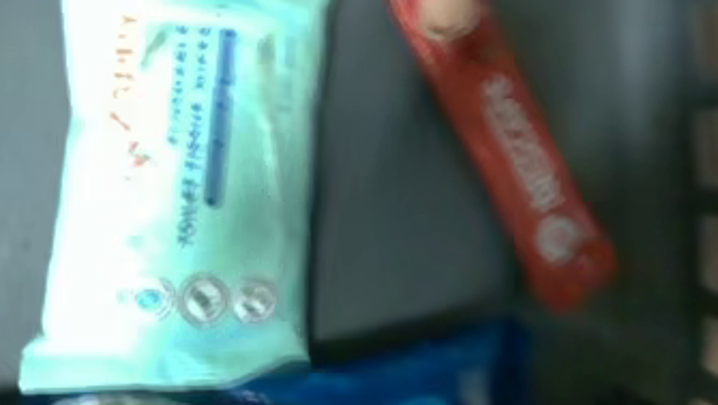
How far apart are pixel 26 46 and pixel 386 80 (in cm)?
11.3

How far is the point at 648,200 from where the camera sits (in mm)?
261

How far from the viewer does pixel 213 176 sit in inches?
7.51

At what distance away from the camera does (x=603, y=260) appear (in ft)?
0.824

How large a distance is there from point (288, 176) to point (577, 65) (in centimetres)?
11.3

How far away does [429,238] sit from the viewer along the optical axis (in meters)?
0.238

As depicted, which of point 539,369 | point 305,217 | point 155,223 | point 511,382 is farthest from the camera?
point 539,369

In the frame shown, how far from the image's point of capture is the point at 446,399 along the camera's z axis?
218mm

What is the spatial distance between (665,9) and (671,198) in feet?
0.212

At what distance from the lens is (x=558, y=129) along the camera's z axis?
249mm

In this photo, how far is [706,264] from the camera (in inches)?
10.11

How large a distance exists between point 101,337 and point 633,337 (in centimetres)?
18.3

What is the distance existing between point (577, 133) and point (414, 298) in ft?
0.262

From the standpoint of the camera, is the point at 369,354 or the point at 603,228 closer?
the point at 369,354

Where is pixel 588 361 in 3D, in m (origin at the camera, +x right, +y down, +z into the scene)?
(0.078, 0.055, 0.259)

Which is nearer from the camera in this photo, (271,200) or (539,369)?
(271,200)

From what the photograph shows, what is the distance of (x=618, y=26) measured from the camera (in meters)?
0.255

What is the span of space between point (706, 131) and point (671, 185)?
0.070 feet

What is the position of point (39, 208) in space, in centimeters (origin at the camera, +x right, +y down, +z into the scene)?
(-9.6, 0.2, 19.8)

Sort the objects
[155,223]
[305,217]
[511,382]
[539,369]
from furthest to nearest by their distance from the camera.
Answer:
[539,369], [511,382], [305,217], [155,223]

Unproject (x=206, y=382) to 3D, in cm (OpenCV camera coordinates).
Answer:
(-4.5, 5.3, 20.3)

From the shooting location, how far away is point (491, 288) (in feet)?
0.808

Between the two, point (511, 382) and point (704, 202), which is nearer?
point (511, 382)
